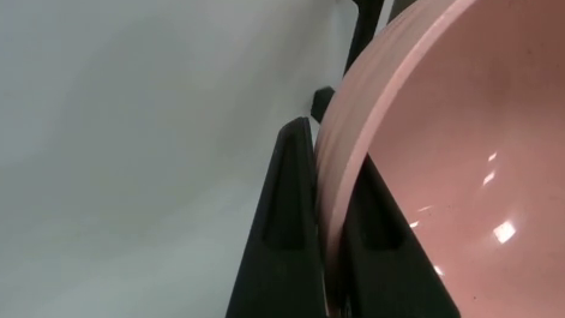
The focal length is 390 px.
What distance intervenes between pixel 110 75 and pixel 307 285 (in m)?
0.11

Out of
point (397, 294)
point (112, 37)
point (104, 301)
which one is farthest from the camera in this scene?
point (104, 301)

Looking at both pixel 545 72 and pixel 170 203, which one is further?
pixel 170 203

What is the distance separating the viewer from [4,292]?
0.633 ft

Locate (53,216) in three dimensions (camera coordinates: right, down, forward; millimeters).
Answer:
(-100, 25, 174)

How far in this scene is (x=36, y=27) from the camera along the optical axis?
11.7cm

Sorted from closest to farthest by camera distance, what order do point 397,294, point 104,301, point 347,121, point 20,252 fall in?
point 397,294 → point 347,121 → point 20,252 → point 104,301

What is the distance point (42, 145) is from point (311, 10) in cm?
11.8

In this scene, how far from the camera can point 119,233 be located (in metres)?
0.21

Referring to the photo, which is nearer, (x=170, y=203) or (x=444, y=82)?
(x=444, y=82)

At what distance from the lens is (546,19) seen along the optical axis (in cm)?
12.5

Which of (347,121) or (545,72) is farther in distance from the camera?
(545,72)

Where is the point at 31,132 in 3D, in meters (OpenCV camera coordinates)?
(-0.089, -0.009, 0.141)

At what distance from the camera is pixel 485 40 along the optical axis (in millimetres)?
130

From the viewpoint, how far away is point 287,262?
2.92 inches

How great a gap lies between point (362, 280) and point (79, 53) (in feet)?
0.37

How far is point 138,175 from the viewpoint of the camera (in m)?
0.18

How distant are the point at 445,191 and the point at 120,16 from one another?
0.14 meters

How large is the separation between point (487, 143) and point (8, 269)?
219 millimetres

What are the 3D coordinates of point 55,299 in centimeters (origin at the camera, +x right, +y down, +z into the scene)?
(-12.4, 7.7, 21.8)

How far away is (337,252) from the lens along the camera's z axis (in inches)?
3.32

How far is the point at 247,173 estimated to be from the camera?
0.753ft

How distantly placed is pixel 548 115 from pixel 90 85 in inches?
6.80
